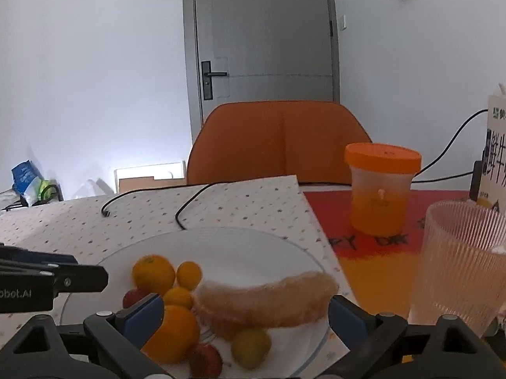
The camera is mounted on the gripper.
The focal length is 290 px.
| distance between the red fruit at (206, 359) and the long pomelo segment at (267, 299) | 5.4 cm. |
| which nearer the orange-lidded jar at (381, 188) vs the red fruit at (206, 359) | The red fruit. |
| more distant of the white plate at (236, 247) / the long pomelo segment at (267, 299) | The white plate. |
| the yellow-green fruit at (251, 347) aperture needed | 2.6 cm. |
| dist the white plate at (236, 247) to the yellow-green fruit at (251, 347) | 12.4 cm. |
